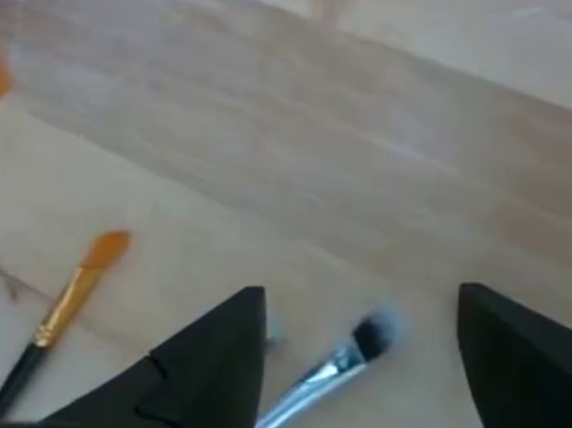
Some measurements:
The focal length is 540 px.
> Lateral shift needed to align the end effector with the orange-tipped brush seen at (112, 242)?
6.3 cm left.
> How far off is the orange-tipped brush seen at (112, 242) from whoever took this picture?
13.6 cm.
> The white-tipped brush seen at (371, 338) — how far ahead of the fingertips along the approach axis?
0.6 cm.
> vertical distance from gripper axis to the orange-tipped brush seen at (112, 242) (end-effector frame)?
0.3 cm up.
